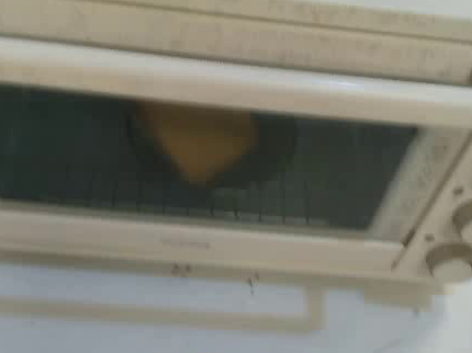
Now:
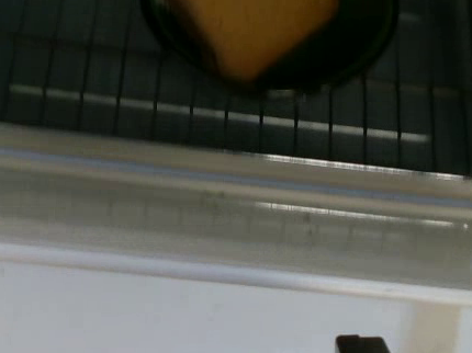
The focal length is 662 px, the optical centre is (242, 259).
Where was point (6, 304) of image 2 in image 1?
[36, 345]
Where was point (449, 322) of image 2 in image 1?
[355, 350]
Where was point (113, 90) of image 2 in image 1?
[111, 197]
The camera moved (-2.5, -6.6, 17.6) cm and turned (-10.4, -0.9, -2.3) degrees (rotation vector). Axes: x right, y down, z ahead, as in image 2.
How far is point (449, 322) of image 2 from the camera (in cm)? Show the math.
Same point in image 1: (355, 350)
Lens distortion: small
Without the rotation = (355, 350) rotated by (10.4, 0.9, 2.3) degrees = (363, 234)
Shift in y = 234 - 322 = -88 px
Pixels from centre = 234 - 259 = -25 px
Depth = (focal length * move down - pixels from centre * move ahead) / shift = (662 * (-6.6) - (-25) * 17.6) / (-88) = (-4369.2 - (-440)) / (-88) = -3929.2 / (-88) = 44.6 cm
